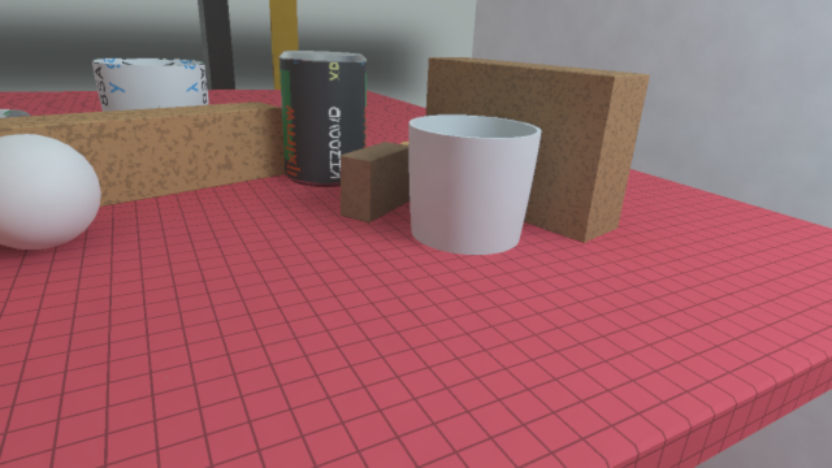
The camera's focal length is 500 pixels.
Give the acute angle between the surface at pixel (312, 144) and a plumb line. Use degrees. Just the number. 0
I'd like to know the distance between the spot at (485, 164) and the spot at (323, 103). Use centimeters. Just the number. 18
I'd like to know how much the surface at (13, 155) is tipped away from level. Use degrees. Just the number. 36
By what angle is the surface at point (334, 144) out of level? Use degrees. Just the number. 90
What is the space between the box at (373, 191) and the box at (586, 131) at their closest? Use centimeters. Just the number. 4
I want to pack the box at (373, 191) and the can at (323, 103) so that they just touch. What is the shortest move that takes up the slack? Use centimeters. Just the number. 4
